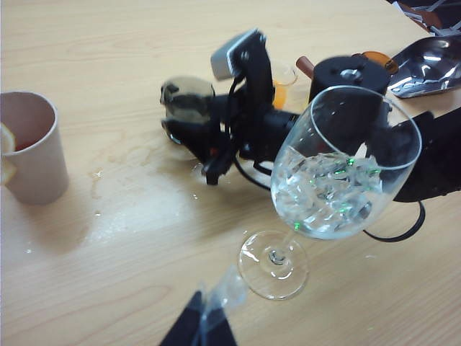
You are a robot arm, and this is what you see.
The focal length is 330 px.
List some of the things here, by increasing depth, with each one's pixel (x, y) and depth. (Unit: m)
1. ice cube: [325, 220]; 0.213 m
2. ice cube: [291, 210]; 0.219 m
3. lemon slice: [9, 169]; 0.259 m
4. paper cup: [41, 176]; 0.297 m
5. metal scoop: [428, 65]; 0.590 m

